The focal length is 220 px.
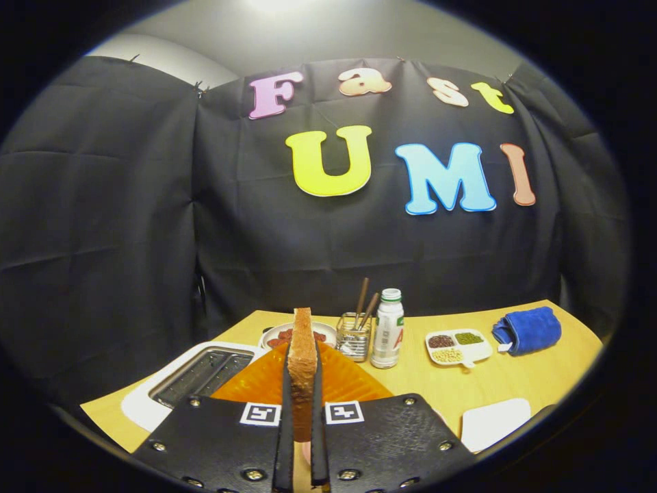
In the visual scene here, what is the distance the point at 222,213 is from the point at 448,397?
952 mm

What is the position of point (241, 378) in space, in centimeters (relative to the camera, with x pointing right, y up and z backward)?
(-4.0, -7.2, -8.2)

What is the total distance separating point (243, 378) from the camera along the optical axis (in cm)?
8.3

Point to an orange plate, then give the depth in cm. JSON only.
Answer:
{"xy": [354, 383], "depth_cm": 8.3}

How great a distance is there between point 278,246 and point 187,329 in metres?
0.581

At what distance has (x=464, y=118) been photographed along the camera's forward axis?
628 millimetres

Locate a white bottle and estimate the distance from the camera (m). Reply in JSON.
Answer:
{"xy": [388, 329], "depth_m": 0.387}

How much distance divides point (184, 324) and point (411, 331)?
859 mm

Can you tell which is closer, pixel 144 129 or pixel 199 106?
pixel 144 129

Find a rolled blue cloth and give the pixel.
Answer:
[528,330]

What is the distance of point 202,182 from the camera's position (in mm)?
811

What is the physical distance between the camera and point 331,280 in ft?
2.492

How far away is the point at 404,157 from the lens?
694 mm

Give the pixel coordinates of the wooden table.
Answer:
(478, 389)

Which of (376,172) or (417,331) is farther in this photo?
(376,172)

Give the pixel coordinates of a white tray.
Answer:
(494,421)

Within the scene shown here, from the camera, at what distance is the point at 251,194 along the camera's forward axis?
783 mm

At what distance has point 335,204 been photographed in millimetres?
748

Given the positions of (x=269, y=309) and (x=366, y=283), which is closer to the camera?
(x=366, y=283)

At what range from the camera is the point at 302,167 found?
0.756 metres

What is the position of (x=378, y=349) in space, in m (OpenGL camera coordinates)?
(0.105, -0.236, -0.401)

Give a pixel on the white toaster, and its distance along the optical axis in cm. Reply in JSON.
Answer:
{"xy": [183, 383], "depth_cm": 16.5}

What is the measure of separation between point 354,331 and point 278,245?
45.1 cm
